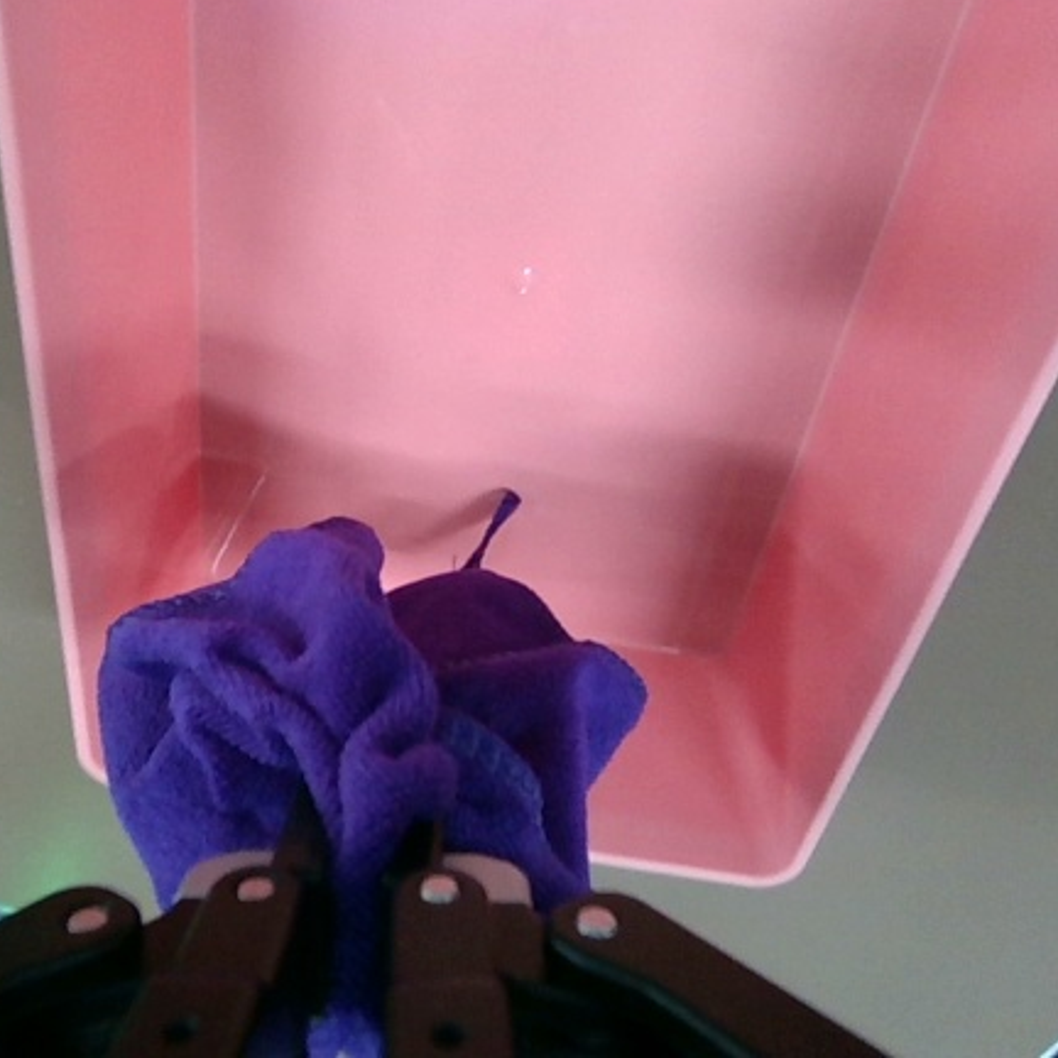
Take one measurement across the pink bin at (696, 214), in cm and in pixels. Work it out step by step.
Physical size ≈ 24.5 cm
Edge pixels: (30, 383), (1051, 383)
Size in pixels = 1051 − 30 = 1021 px
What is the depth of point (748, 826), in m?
0.327
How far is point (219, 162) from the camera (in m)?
0.302
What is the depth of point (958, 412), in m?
0.248
